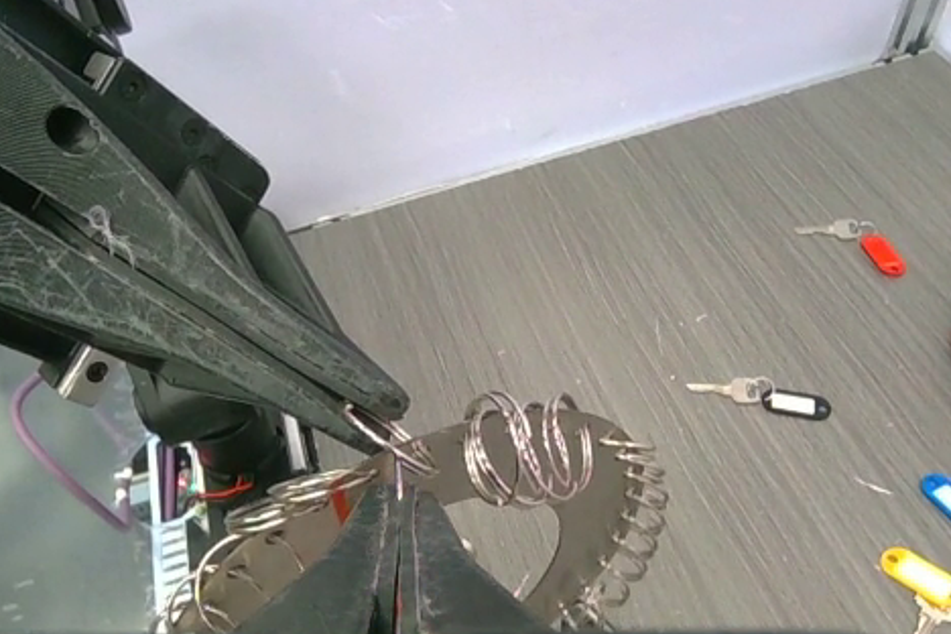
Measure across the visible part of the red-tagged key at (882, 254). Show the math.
Real span ≈ 4.7 cm
Edge pixels: (867, 233), (899, 276)
Span in pixels = √((899 - 867)² + (276 - 233)²) = 54 px
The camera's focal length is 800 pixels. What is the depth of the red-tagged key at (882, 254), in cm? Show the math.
Depth = focal length × real span / span in pixels = 800 × 4.7 / 54 = 69.6 cm
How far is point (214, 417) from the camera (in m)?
0.529
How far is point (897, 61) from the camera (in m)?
0.807
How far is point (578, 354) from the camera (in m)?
0.654
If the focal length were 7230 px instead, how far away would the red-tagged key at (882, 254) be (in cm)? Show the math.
Depth = focal length × real span / span in pixels = 7230 × 4.7 / 54 = 629.3 cm
